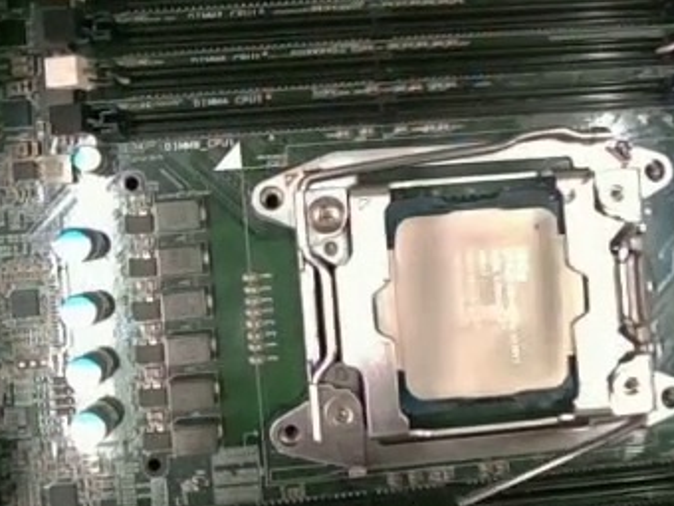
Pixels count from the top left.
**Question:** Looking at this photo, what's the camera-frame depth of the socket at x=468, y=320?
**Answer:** 7.2in

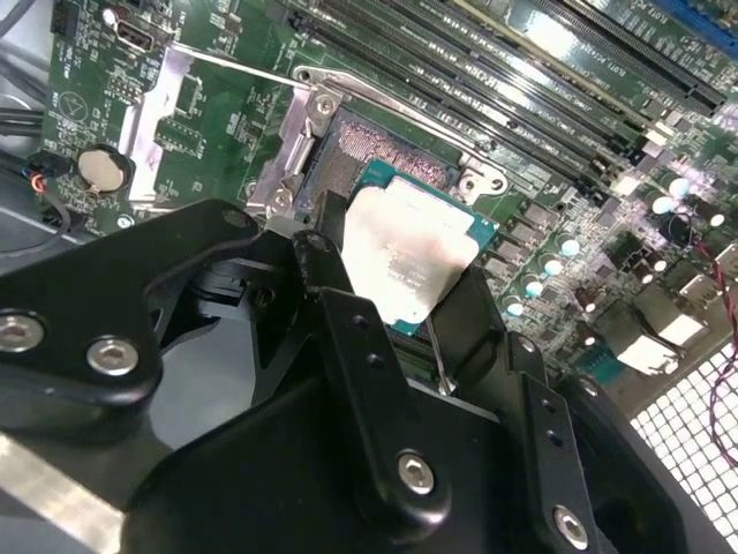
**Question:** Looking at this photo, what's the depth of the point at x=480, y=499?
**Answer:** 2.8in

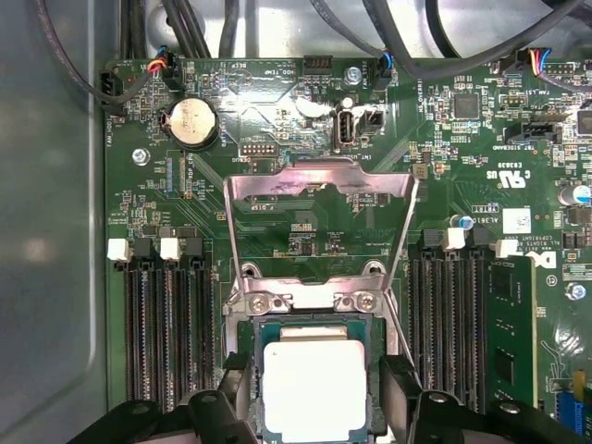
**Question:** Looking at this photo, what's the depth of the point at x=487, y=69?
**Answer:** 6.6in

